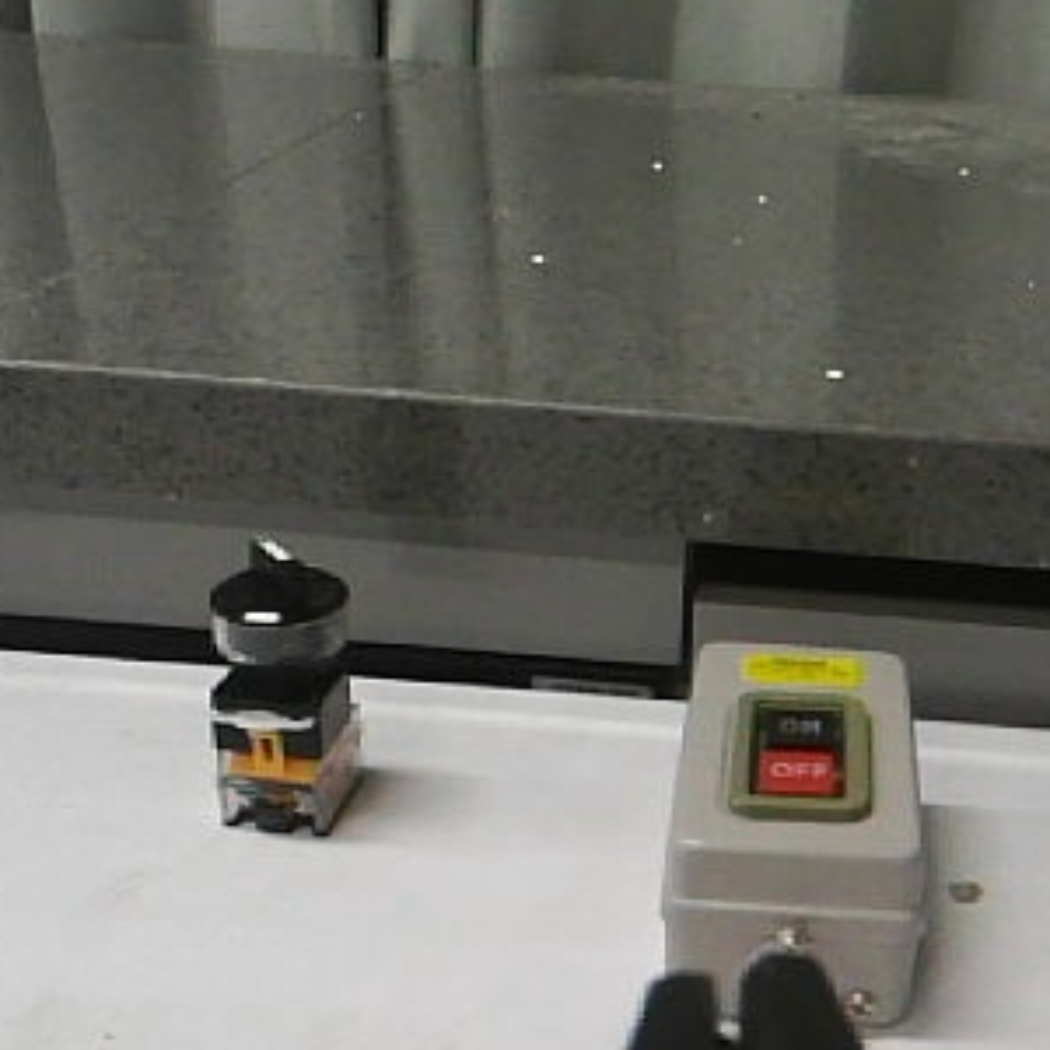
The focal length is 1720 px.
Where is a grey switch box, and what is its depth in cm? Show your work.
Position in the image: (796, 834)
Edges: (672, 823), (923, 842)
Size in pixels = sqrt((923 - 672)^2 + (842 - 823)^2) = 252 px
Real size ≈ 5.6 cm
Depth = focal length * real size / size in pixels = 1720 * 5.6 / 252 = 38.2 cm
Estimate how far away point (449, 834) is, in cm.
46.4
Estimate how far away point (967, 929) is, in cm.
43.6
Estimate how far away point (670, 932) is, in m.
0.387
